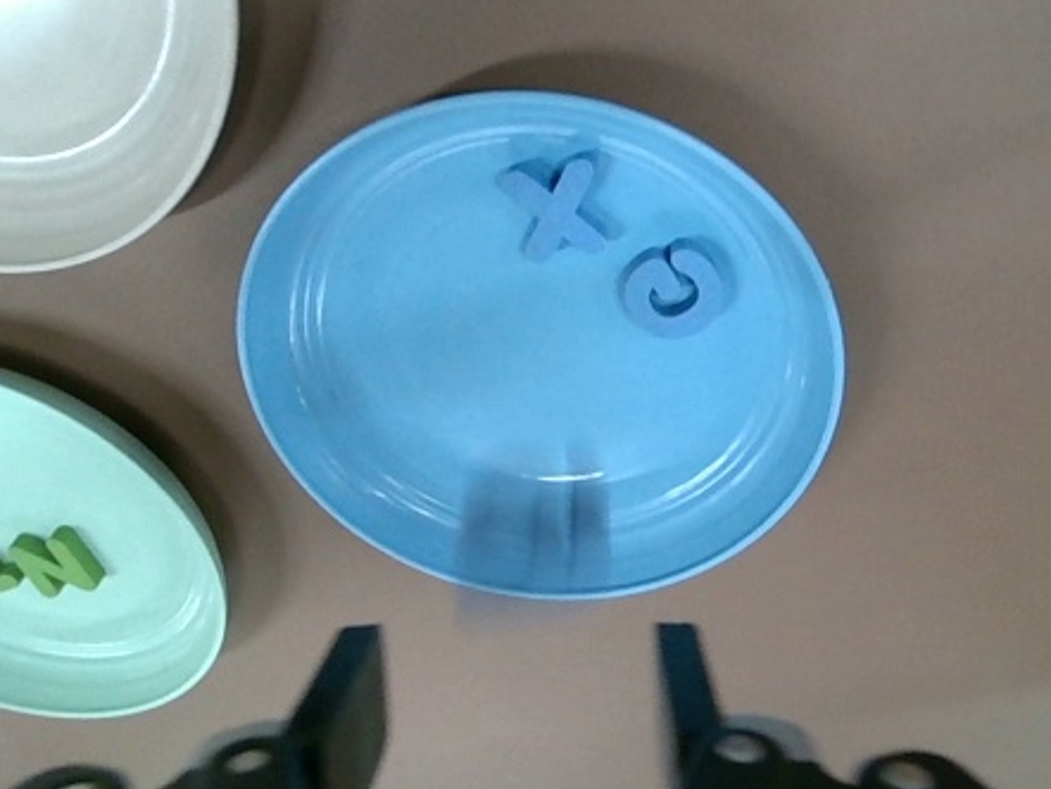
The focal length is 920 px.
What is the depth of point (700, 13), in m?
0.26
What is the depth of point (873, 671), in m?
0.40
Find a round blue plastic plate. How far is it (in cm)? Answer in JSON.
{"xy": [540, 345], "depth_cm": 32.0}
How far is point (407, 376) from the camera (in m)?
0.33
